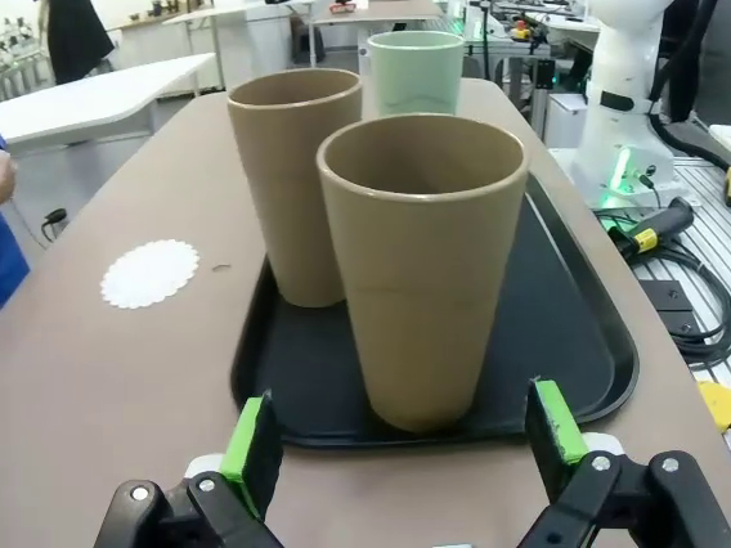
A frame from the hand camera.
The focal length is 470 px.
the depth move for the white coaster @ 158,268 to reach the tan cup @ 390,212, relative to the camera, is closer
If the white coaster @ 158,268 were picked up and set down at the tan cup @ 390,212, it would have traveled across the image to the right.
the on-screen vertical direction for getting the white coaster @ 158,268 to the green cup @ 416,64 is up
